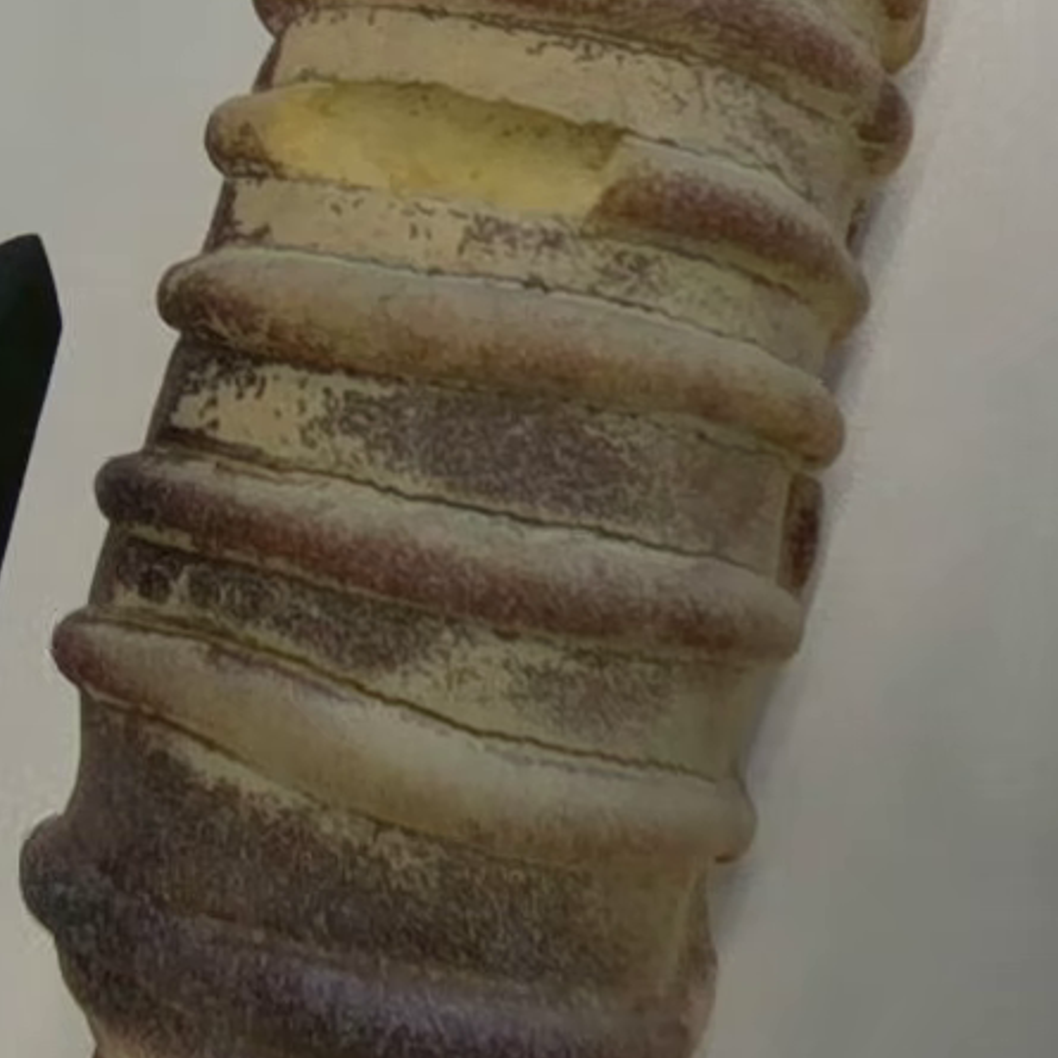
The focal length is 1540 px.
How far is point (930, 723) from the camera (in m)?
0.163
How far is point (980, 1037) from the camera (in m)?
0.157
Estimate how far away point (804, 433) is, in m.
0.137
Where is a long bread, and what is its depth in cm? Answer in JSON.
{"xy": [517, 422], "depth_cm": 12.7}
